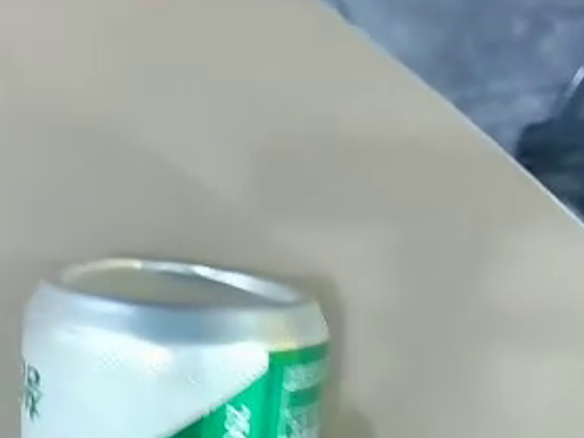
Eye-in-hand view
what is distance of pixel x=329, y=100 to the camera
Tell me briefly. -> Around 16.3 centimetres.
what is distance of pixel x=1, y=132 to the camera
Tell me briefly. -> Around 15.6 centimetres.
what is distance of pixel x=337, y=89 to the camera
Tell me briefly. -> Around 16.3 centimetres.
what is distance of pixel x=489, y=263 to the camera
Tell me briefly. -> Around 16.9 centimetres.
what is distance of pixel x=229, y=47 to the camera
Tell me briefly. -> Around 16.0 centimetres.
